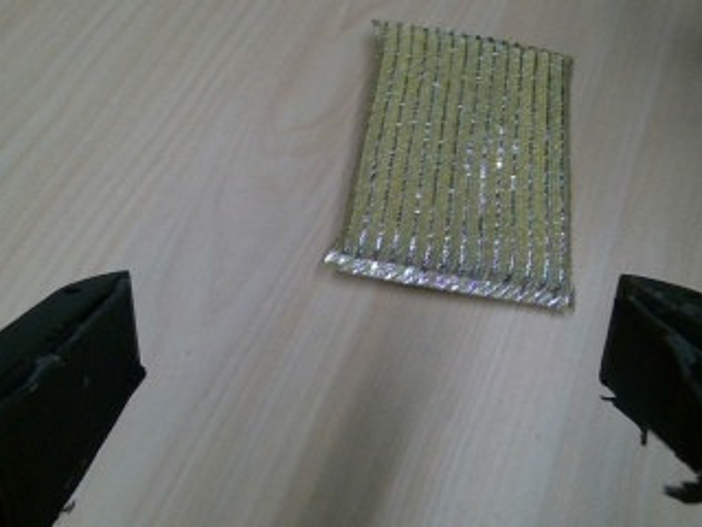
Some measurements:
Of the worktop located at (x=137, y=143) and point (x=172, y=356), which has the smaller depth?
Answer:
point (x=172, y=356)
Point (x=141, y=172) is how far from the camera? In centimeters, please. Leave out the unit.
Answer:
20.3
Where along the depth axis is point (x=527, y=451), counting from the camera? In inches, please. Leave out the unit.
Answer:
6.7
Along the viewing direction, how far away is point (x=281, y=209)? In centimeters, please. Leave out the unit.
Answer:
20.0
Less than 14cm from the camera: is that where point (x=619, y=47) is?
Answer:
No.
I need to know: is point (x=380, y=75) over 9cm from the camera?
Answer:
Yes.
